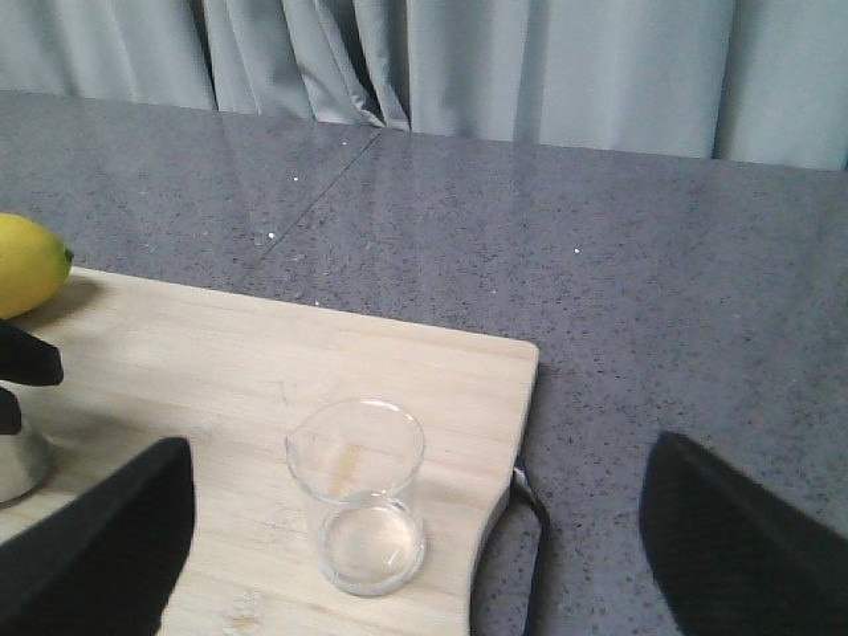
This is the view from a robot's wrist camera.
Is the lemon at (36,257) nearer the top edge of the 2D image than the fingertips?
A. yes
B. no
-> A
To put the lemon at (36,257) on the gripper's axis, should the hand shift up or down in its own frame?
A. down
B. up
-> A
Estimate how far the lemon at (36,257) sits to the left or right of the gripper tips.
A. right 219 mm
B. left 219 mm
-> B
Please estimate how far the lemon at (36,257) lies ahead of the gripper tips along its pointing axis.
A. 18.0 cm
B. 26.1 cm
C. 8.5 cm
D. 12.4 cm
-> B
